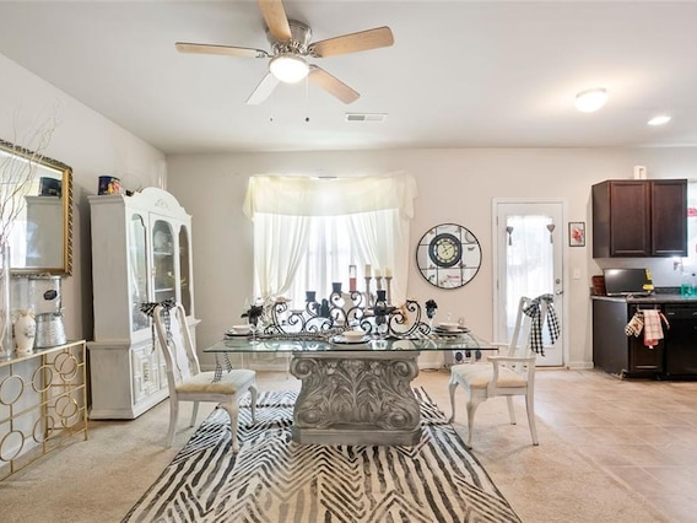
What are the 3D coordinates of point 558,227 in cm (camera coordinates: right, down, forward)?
(249, -40, 478)

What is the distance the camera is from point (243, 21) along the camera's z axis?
7.39ft

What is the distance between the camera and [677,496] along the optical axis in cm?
214

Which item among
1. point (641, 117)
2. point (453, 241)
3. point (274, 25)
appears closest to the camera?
point (274, 25)

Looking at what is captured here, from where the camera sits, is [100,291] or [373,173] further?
[373,173]

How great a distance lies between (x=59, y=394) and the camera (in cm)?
283

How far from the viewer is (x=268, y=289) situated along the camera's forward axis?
4.59 m

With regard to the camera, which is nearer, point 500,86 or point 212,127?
point 500,86

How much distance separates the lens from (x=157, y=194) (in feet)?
12.1

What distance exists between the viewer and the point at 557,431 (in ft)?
9.69

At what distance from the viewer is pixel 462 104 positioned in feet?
11.3

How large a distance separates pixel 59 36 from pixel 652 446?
4.56 meters

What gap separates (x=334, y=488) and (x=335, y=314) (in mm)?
1385

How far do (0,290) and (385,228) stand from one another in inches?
136

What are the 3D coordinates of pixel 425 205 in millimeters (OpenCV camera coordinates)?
(910, -665, 4771)

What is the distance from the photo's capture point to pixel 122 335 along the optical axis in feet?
10.5

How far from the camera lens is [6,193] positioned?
2.48 meters

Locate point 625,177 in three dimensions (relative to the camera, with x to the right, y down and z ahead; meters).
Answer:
(3.28, -1.00, 4.80)

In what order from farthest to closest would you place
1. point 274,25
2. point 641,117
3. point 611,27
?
point 641,117 → point 611,27 → point 274,25

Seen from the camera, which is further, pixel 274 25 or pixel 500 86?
pixel 500 86

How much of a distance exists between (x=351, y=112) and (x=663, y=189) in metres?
3.64

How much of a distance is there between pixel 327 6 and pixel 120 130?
2.70 m

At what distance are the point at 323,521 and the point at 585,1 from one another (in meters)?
2.96
